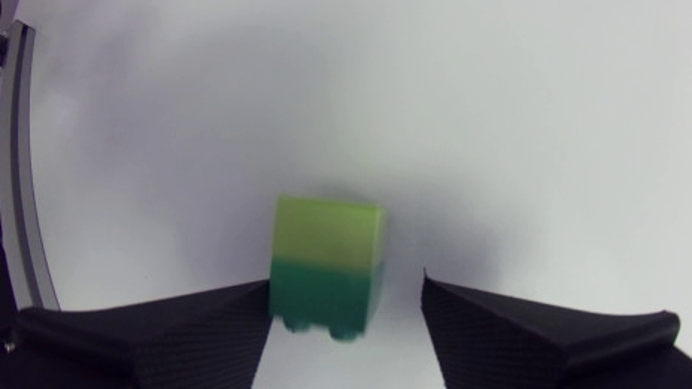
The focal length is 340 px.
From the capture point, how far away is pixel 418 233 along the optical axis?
12.7 centimetres

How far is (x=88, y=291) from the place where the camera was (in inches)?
6.44

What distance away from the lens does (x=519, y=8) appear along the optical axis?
0.130 metres

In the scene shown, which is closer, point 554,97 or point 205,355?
point 205,355

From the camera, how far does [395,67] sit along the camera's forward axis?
13.8cm

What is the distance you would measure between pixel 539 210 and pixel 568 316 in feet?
0.206

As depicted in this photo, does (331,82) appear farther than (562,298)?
Yes

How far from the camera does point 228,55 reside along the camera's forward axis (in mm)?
159

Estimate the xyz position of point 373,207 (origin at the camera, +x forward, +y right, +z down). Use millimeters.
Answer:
(104, 8, 4)

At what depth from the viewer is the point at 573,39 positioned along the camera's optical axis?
4.81 inches

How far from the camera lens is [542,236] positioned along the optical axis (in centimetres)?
11.6

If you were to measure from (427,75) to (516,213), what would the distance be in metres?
0.068

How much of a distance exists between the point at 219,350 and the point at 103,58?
0.231 m

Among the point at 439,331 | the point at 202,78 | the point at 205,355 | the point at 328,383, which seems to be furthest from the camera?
the point at 202,78

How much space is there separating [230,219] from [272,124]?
1.83 inches

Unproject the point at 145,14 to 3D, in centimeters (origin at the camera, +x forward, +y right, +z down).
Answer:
(18.5, -14.3, -12.8)

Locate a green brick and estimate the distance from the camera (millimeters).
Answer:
[325, 264], 103 millimeters

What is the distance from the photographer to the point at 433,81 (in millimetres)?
134
